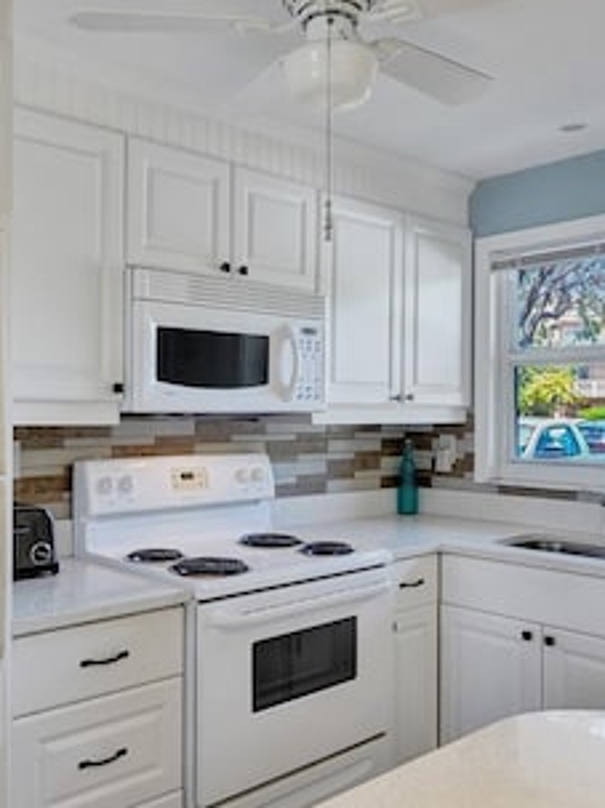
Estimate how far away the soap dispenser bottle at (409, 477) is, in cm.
385.6
